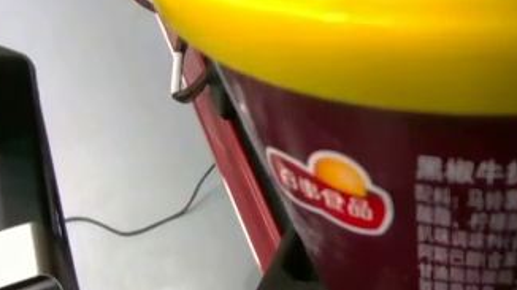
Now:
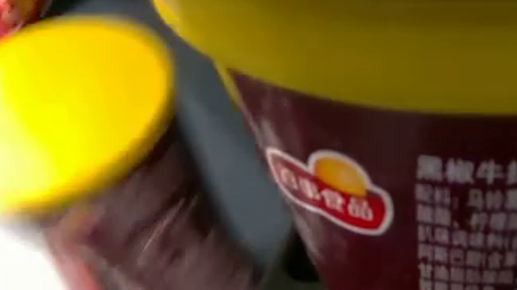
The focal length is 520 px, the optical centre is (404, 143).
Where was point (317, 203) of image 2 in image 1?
on the gripper
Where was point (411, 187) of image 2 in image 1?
on the gripper
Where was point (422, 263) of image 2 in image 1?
on the gripper
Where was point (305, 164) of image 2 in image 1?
on the gripper
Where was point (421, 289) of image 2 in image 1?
on the gripper
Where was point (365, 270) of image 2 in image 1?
on the gripper
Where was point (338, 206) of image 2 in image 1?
on the gripper
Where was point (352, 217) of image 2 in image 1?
on the gripper
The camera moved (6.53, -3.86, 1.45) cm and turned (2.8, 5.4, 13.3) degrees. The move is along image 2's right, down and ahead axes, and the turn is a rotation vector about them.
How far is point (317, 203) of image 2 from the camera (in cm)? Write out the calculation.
Match in image 1: it moves with the camera, so can't triangulate
Depth by eye ≈ 5.9 cm
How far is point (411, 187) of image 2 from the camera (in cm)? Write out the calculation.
Match in image 1: it moves with the camera, so can't triangulate
Depth by eye ≈ 5.1 cm
